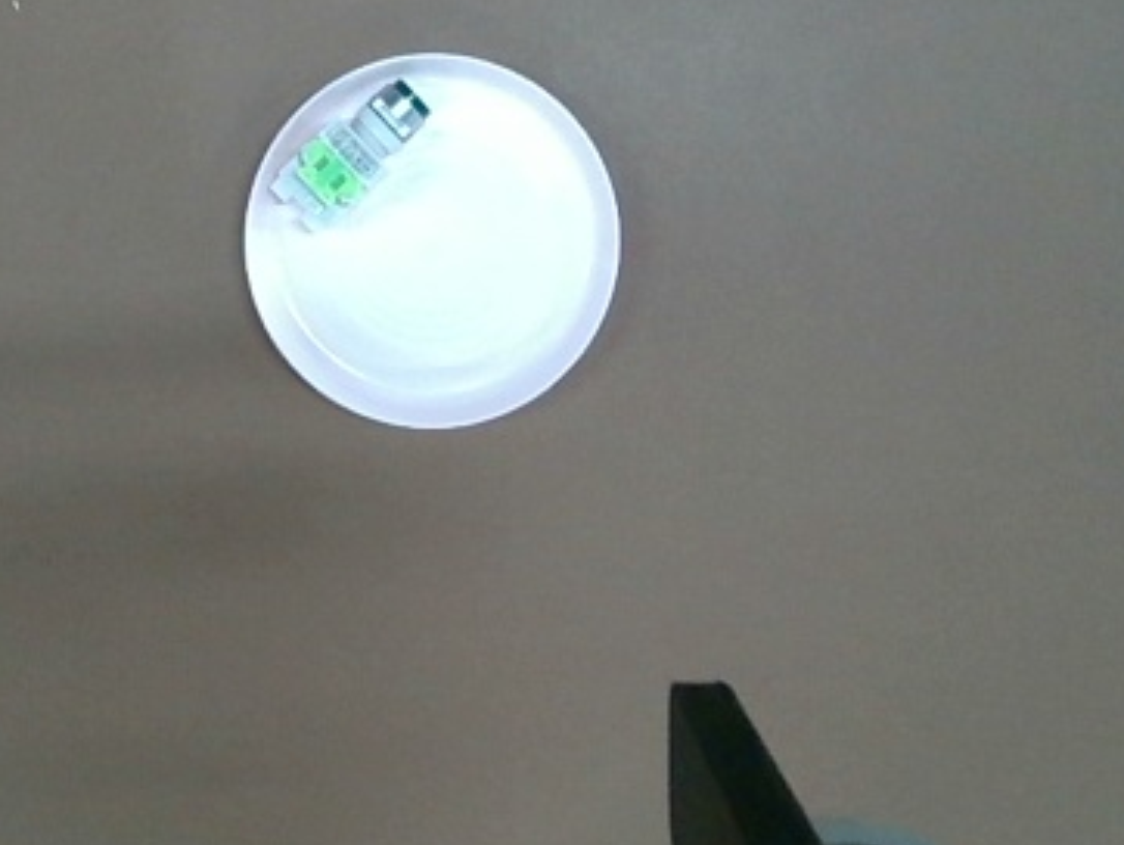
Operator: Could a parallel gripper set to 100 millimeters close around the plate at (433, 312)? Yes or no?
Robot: no
